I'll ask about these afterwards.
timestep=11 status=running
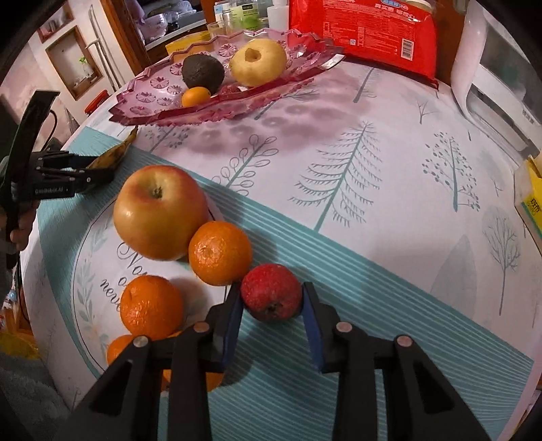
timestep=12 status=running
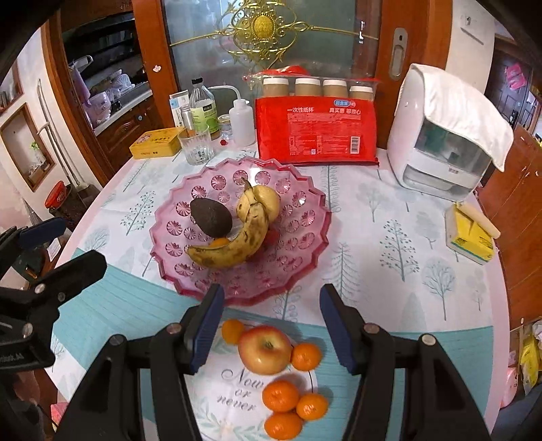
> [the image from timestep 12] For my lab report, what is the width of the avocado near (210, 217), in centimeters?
5.3 cm.
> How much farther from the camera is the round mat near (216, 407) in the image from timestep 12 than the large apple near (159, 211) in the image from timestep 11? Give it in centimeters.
9.7 cm.
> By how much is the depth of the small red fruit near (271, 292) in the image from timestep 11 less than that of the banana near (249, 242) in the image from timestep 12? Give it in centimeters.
17.5 cm.
